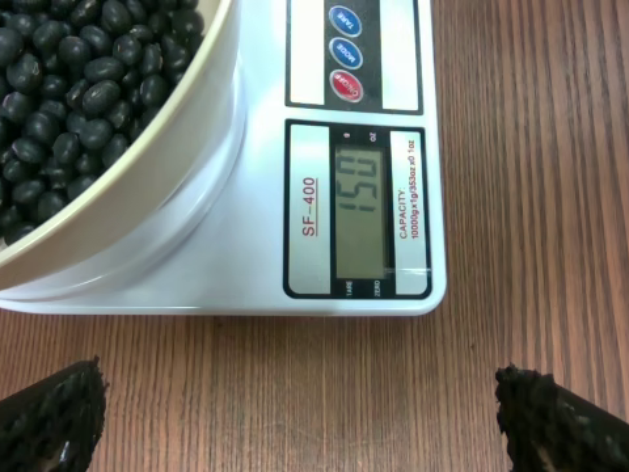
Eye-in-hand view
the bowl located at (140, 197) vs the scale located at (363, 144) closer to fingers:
the bowl
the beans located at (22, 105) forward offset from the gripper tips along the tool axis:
2 inches
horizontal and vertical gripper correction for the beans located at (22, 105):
left: 3 inches, up: 2 inches
